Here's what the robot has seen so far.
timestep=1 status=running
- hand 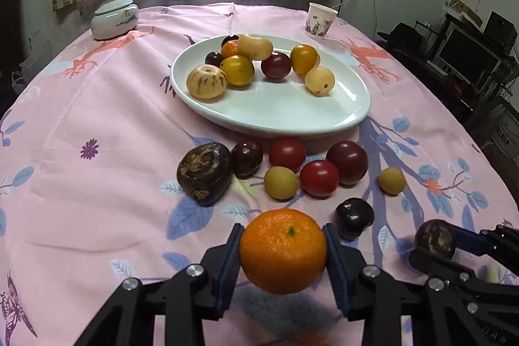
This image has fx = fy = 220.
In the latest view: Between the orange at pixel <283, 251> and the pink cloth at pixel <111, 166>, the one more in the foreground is the orange.
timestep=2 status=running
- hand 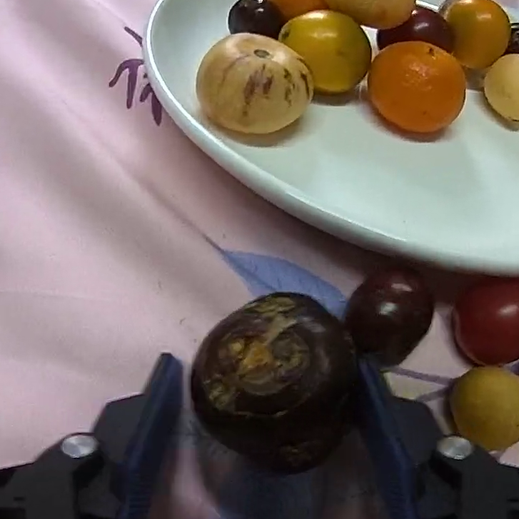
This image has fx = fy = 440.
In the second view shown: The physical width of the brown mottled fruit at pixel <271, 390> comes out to 45 mm.
